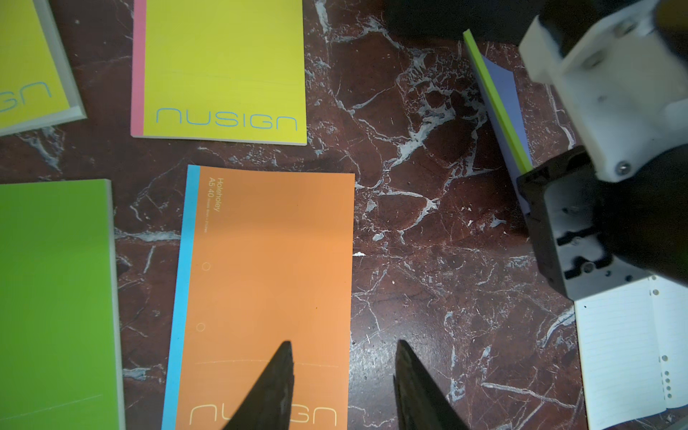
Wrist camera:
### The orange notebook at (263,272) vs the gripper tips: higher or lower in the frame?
The orange notebook at (263,272) is higher in the frame.

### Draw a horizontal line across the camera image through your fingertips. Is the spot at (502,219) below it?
No.

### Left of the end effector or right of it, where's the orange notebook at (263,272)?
Hmm, left.

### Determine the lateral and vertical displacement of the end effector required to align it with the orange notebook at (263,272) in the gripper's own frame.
Shift 70 millimeters to the left and 52 millimeters down.

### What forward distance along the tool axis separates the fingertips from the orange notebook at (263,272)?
That'd be 107 millimeters.

